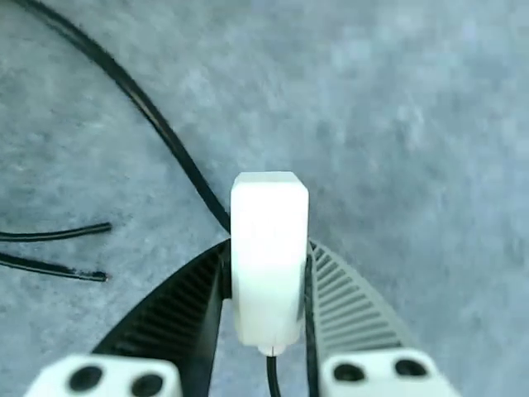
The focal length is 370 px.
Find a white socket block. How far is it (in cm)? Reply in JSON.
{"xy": [269, 224], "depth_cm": 10.2}
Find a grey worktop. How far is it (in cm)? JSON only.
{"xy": [413, 99], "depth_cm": 12.3}
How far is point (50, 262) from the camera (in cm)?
15.4
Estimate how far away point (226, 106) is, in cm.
12.6
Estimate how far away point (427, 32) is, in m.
0.115
